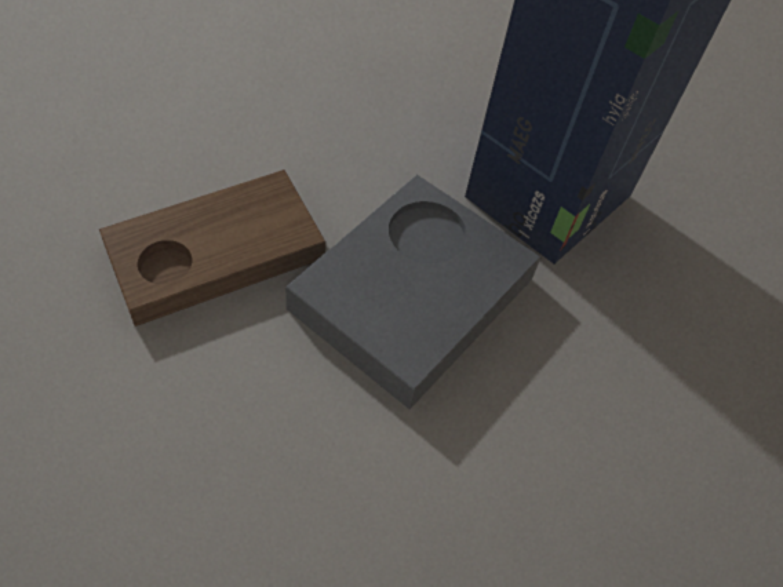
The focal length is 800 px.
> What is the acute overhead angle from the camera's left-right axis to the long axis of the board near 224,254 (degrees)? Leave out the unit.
27
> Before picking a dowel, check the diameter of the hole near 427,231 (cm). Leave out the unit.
3
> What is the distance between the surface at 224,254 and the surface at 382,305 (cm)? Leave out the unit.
7
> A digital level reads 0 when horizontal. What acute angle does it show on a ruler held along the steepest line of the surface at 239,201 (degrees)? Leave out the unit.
0
